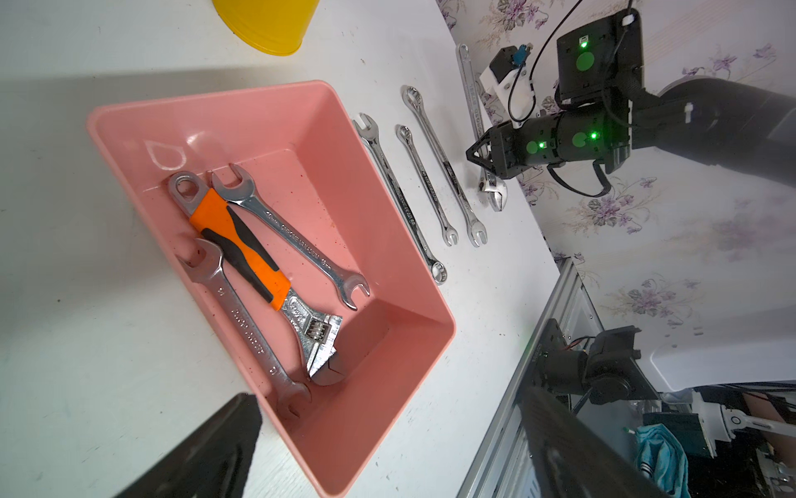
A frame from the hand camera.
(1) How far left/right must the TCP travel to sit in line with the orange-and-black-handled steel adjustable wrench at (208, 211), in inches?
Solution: left by 5.6
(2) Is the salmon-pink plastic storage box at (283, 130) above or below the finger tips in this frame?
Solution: above
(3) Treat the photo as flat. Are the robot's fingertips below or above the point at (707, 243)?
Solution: below
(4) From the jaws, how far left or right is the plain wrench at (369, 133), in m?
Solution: left by 0.032
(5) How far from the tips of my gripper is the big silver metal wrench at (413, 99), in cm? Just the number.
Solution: 42.9
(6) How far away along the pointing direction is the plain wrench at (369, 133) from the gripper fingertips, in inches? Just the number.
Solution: 12.6
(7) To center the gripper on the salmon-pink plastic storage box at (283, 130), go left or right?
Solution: left
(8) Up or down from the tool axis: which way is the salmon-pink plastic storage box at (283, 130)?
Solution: up
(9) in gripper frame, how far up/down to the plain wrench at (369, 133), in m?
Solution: up by 0.046
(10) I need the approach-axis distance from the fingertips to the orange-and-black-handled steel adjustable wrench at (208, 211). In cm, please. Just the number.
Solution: 14.1
